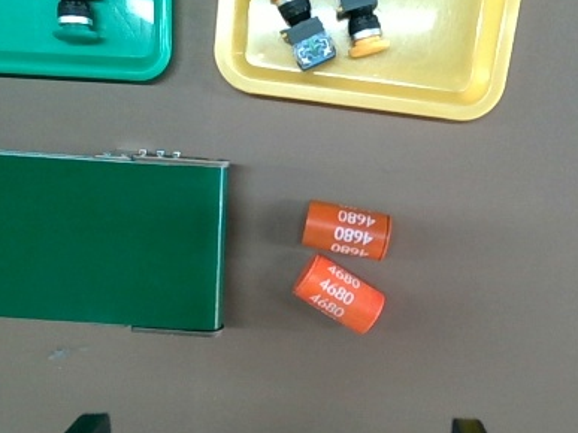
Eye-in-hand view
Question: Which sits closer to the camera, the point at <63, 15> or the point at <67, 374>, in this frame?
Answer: point at <63, 15>

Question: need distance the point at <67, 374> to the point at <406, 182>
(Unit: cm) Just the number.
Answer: 41

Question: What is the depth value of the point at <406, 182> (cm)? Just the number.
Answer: 57

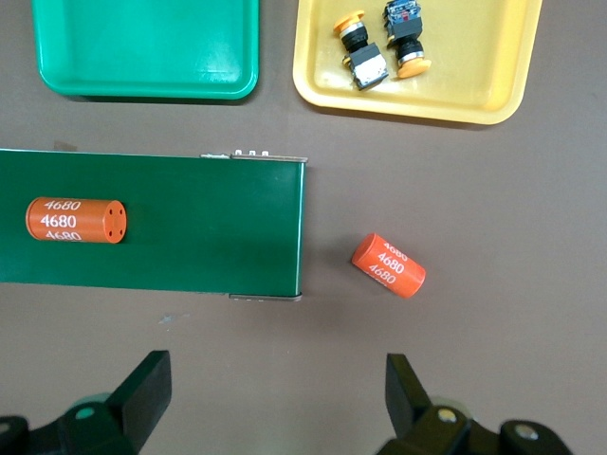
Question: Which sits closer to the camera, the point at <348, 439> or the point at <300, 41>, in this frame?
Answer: point at <300, 41>

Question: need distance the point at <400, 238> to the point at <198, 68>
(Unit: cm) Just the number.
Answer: 33

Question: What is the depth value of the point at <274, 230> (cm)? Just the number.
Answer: 41

